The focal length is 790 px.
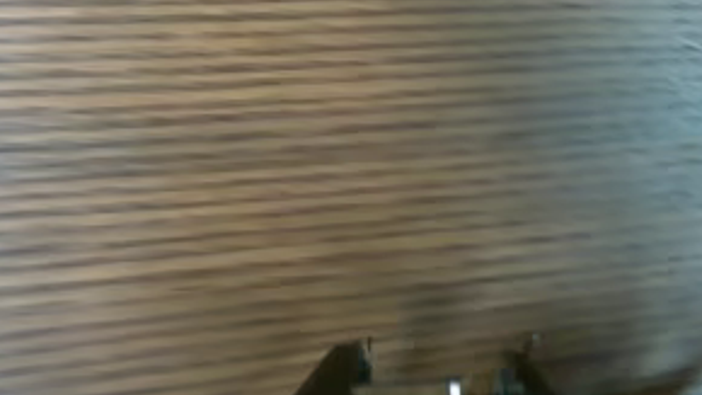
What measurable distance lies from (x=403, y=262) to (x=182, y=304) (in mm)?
32

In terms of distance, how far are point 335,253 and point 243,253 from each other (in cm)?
1.3

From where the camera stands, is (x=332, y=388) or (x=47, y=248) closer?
(x=332, y=388)

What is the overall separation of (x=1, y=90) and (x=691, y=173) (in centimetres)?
10.4

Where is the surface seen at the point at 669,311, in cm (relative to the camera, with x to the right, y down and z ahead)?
(5.6, 2.0, 13.4)

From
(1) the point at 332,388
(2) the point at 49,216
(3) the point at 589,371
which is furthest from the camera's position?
(3) the point at 589,371

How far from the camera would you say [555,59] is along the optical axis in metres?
0.116

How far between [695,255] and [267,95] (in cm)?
7.9

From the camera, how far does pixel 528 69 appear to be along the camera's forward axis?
11.6 cm

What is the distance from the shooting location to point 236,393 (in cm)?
12.0

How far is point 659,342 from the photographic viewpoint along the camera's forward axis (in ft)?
0.445

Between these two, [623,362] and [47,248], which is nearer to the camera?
[47,248]

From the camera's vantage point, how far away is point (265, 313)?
0.384 ft

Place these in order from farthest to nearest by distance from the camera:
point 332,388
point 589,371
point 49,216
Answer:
point 589,371, point 49,216, point 332,388

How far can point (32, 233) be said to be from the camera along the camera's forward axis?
4.20 inches

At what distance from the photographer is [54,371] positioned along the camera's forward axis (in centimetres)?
11.3

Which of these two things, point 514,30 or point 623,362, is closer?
point 514,30

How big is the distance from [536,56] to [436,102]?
0.056 feet

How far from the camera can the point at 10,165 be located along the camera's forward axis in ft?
0.341

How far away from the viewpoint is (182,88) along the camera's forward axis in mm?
106

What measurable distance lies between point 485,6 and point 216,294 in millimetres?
56

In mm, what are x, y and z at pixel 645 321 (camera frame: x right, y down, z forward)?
(51, 21, 134)

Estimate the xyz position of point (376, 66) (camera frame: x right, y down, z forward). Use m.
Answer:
(0.004, -0.019, 0.110)
